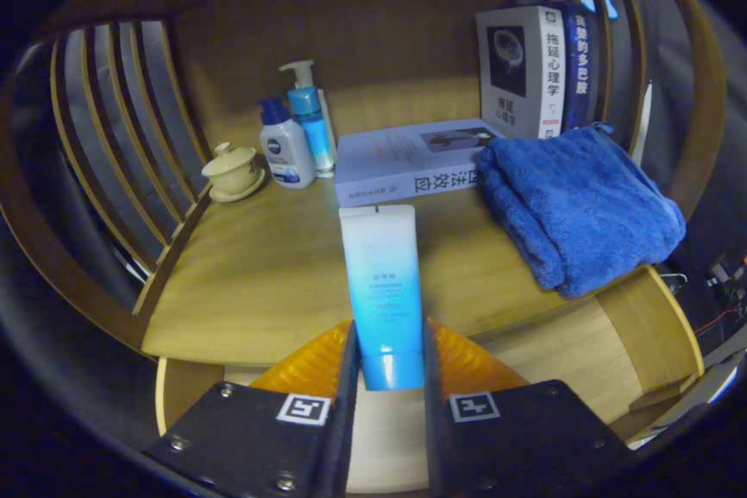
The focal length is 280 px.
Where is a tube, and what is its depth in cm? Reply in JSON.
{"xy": [376, 227], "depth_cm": 12.7}
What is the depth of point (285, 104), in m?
0.34
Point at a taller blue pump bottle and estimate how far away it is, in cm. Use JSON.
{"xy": [311, 117], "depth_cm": 31.6}
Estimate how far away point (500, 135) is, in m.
0.35
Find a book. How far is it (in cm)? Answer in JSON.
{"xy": [411, 160], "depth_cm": 31.5}
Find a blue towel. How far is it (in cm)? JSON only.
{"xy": [591, 221], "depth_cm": 16.8}
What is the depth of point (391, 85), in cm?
36.7
